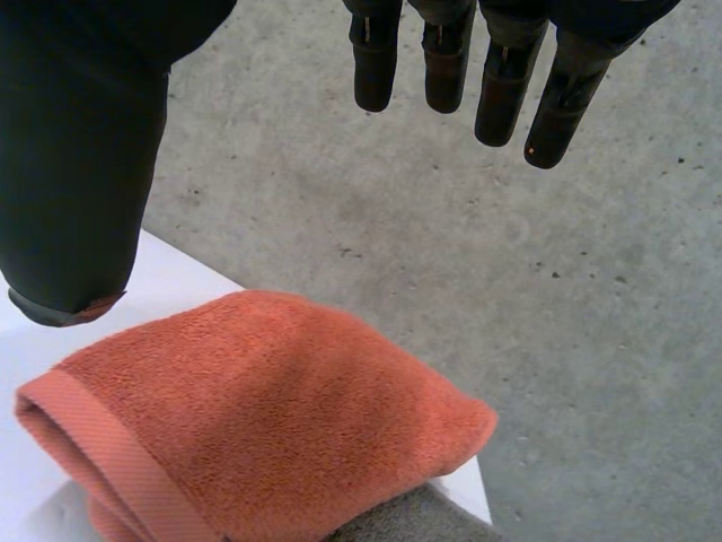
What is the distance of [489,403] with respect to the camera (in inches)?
22.33

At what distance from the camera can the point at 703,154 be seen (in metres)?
0.480

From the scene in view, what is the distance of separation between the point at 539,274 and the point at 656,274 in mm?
131

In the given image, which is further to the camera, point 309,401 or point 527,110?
point 527,110

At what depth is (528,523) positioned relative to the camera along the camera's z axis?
0.594 m

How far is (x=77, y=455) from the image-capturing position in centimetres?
16.5

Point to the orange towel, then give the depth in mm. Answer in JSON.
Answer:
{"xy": [260, 418], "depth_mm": 206}

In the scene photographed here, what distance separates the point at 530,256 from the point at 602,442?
260 mm

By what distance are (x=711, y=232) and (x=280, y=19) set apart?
1.784ft

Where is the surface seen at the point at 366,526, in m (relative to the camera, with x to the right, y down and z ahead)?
(0.005, 0.136, 0.232)

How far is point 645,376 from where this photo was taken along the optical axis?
1.762 ft

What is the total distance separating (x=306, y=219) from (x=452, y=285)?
0.644 feet

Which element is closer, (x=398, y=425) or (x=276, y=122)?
(x=398, y=425)

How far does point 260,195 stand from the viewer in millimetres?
549

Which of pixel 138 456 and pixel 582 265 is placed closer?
pixel 138 456

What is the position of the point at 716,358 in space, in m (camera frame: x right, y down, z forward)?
(0.427, 0.108, 0.523)

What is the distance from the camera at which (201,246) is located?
22.47 inches

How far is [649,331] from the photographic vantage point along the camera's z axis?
1.725 feet
